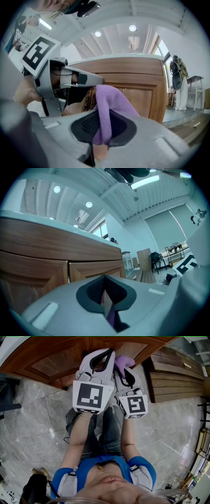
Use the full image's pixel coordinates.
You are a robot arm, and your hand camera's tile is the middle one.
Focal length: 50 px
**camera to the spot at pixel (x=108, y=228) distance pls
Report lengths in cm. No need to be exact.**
368 cm

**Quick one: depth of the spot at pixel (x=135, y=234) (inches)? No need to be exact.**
92 in

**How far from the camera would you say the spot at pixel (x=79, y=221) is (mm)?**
4849 mm

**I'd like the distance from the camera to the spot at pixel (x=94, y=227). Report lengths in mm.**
5461 mm

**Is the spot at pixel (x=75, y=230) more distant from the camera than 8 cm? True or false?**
true

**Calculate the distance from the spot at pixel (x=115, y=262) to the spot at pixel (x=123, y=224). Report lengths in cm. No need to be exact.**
311 cm

